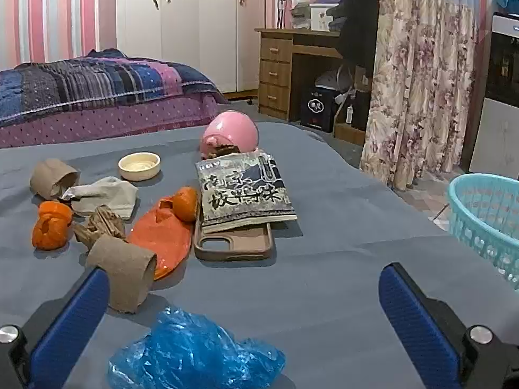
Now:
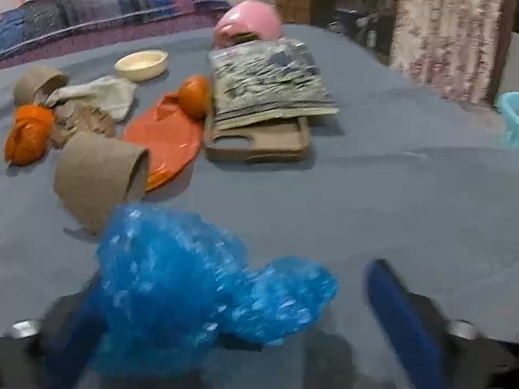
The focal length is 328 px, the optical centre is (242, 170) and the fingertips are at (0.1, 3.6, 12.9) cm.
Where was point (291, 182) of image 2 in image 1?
[258, 276]
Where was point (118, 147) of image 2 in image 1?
[135, 251]
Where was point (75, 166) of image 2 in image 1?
[101, 262]
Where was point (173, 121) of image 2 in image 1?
[169, 224]
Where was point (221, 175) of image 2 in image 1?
[207, 270]
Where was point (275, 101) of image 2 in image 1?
[248, 211]
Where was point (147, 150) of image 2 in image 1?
[155, 254]
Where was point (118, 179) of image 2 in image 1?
[136, 276]
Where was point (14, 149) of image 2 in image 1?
[41, 238]
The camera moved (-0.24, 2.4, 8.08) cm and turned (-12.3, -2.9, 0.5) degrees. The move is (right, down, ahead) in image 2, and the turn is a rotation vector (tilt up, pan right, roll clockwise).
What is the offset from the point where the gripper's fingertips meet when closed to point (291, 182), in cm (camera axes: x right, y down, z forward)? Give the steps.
In image 1: (258, 276)
Lens distortion: too large to triangulate
Depth ≈ 20.5 cm
Right of the camera = (x − centre x) × depth ÷ focal length = (291 − 242) × 20.5 ÷ 328 = 3.1 cm
Down from the camera = (y − centre y) × depth ÷ focal length = (182 − 170) × 20.5 ÷ 328 = 0.8 cm
From the fingertips = (right, down, depth) − fingertips = (3.1, 0.8, 20.5) − (0.1, 3.6, 12.9) = (3.0, -2.8, 7.6) cm
Between the fingers? no
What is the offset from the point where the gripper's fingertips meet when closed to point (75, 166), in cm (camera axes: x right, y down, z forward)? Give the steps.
In image 1: (101, 262)
Lens distortion: large, but it has little effect on this depth
Without the rotation = (101, 262) rotated by (12.3, 2.9, -0.5) degrees = (125, 189)
Disparity in x = 125 − 75 = 50 px
Pixels from centre = 125 − 242 = -117 px
Depth = (focal length × move right − pixels from centre × move ahead) ÷ disparity = (328 × (-0.24) − (-117) × 8.08) ÷ 50 = (-78.72 − (-945.36)) ÷ 50 = 866.64 ÷ 50 = 17.3 cm
Right of the camera ≈ -9.7 cm
Down from the camera ≈ -0.2 cm
From the fingertips = (right, down, depth) − fingertips = (-9.7, -0.2, 17.3) − (0.1, 3.6, 12.9) = (-9.8, -3.8, 4.4) cm
Between the fingers? no
